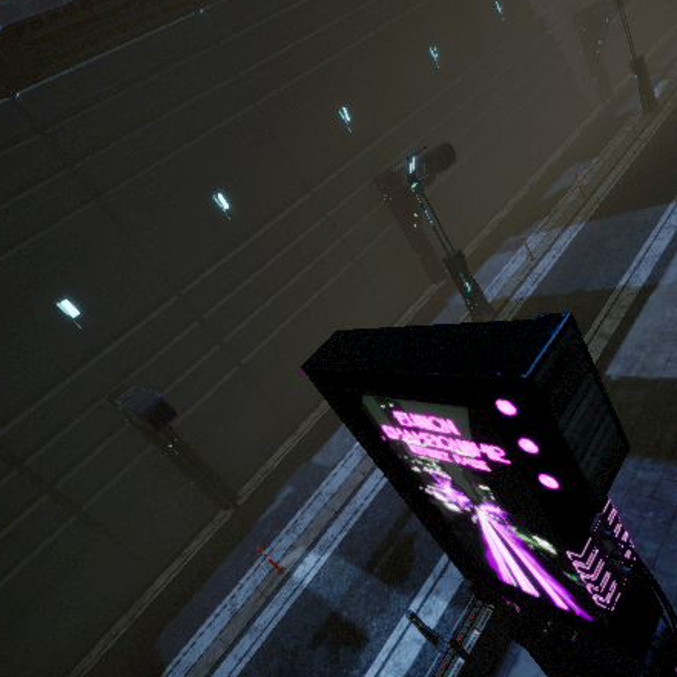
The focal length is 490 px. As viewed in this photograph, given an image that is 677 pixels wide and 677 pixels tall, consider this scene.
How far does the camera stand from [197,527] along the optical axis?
15412mm

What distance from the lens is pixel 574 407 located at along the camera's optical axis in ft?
8.36

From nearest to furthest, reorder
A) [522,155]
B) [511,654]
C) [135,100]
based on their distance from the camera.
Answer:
1. [511,654]
2. [135,100]
3. [522,155]

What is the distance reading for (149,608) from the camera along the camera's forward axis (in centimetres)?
1358

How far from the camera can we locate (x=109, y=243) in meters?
14.4

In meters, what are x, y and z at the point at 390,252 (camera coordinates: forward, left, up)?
(19.70, -2.16, 3.35)

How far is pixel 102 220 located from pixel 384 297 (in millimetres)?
10054

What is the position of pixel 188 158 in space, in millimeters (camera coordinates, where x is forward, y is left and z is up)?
(15443, 4384, 5267)

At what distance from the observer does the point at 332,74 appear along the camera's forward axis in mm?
18328

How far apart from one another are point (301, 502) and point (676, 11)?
41133mm

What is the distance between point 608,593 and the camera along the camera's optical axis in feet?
10.9

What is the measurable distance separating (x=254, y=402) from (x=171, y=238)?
5675 millimetres

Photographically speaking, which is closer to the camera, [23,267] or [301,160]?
[23,267]

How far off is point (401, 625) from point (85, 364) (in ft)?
34.9

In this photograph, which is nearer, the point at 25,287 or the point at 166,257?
the point at 25,287

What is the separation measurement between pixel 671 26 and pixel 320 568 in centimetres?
4234

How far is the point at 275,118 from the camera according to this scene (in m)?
17.1

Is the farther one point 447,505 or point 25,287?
point 25,287

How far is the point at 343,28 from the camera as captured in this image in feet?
61.1

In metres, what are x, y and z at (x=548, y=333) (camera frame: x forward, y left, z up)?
(2.49, -1.11, 0.02)

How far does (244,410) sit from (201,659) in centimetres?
734

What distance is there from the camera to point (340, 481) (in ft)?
43.5

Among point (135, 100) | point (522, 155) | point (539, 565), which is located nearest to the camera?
point (539, 565)
